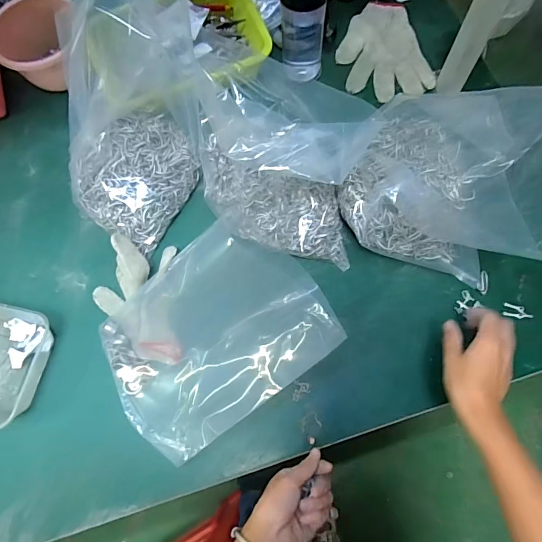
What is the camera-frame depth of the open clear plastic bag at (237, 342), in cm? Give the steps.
Opposite edges: (125, 413), (305, 269)
Actual size across the view ≈ 28.2 cm
Apparent size = √((305 − 125)² + (413 − 269)²) = 231 px
Focal length ≈ 400 px
Depth = focal length × actual size / apparent size = 400 × 28.2 / 231 = 48.8 cm
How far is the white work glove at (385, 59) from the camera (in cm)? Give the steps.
Opposite edges: (370, 1), (412, 95)
Actual size across the view ≈ 17.5 cm
Apparent size = √((412 − 370)² + (95 − 1)²) = 103 px
Depth = focal length × actual size / apparent size = 400 × 17.5 / 103 = 68.0 cm
